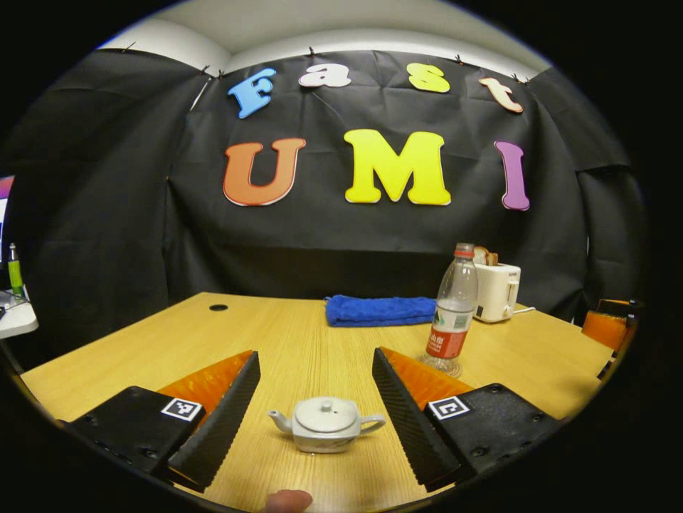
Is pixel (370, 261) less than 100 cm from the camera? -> Yep.
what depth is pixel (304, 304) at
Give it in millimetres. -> ~635 mm.
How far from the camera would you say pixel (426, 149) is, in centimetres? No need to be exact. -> ~66 cm.
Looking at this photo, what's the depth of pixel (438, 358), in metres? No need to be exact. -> ~0.28 m.
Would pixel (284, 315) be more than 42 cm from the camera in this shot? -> Yep.
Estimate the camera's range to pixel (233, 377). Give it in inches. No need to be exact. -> ~4 in.
